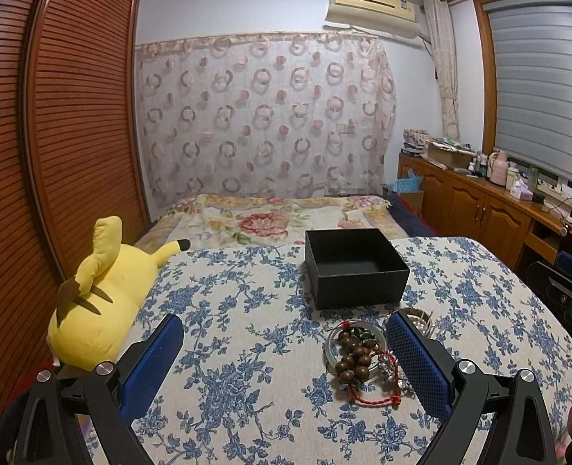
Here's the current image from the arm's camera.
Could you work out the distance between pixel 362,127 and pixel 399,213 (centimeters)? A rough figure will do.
It comes to 110 cm.
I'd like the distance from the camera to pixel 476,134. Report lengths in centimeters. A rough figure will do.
It's about 158 cm away.
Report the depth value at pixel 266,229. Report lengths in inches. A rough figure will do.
Roughly 48 in from the viewpoint.
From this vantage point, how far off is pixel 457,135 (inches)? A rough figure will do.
The camera is 69 in from pixel 457,135.
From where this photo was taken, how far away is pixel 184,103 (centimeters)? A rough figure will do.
Looks like 184 cm.
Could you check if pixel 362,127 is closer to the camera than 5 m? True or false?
true
